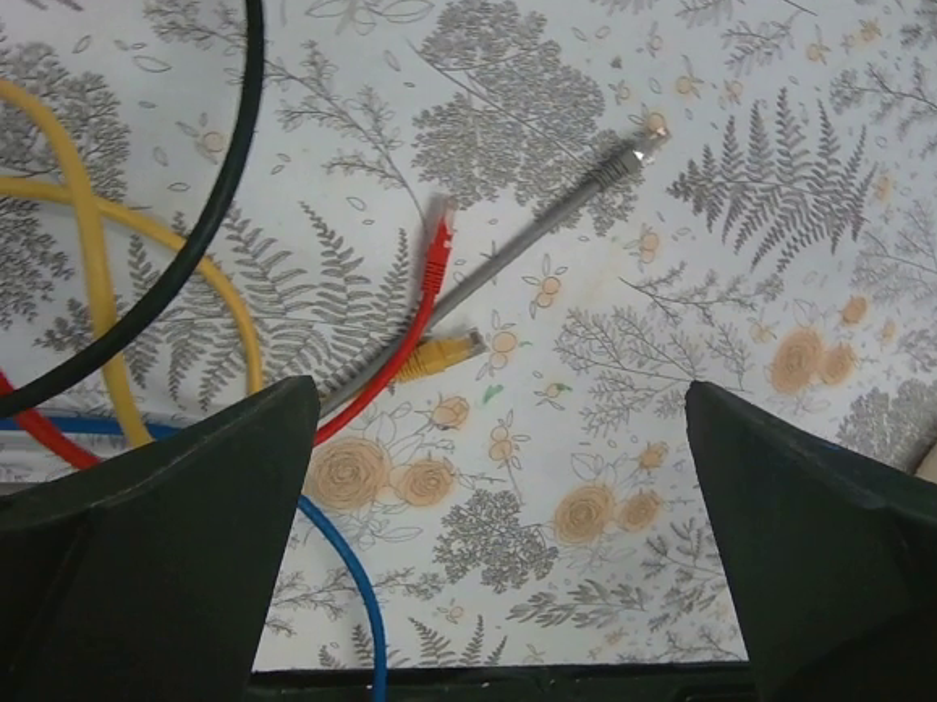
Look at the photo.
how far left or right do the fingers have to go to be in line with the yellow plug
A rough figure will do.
The TCP must translate sideways to align with the yellow plug, by 3 cm to the left.

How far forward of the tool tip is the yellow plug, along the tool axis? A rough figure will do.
The forward distance from the fingertips along the approach axis to the yellow plug is 9 cm.

